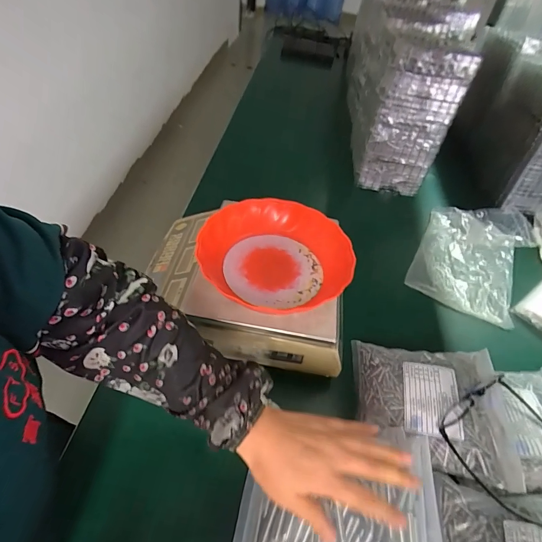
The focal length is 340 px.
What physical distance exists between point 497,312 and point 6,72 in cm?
210.7

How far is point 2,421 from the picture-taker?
21.2cm

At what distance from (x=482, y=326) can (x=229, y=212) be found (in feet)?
1.688

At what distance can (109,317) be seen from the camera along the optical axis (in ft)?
0.961

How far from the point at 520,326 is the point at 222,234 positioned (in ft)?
1.911

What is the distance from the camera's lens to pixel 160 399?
1.030ft

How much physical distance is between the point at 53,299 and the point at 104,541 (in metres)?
0.297

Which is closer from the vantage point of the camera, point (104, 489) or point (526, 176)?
point (104, 489)

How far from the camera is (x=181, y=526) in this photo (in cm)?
39.9

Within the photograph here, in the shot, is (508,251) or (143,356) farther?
(508,251)

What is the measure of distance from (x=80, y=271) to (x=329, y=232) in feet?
1.126

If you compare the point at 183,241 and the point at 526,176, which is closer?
the point at 183,241

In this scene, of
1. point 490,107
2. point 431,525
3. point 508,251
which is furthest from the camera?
point 490,107

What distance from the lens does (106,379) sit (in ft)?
1.063

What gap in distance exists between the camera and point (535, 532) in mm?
365

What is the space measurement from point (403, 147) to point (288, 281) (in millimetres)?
541

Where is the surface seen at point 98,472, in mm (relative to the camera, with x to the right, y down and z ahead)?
(-200, 235, 390)

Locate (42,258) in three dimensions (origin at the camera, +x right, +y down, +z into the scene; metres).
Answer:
(-0.163, -0.008, 0.248)

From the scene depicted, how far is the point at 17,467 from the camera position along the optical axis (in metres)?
0.222

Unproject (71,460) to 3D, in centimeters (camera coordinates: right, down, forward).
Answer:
(-22.7, 21.7, 38.3)

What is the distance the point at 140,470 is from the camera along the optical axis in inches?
16.28

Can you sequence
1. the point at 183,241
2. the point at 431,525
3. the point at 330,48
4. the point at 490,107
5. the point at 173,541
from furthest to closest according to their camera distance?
the point at 330,48 → the point at 490,107 → the point at 183,241 → the point at 173,541 → the point at 431,525

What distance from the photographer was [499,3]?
155.9 cm
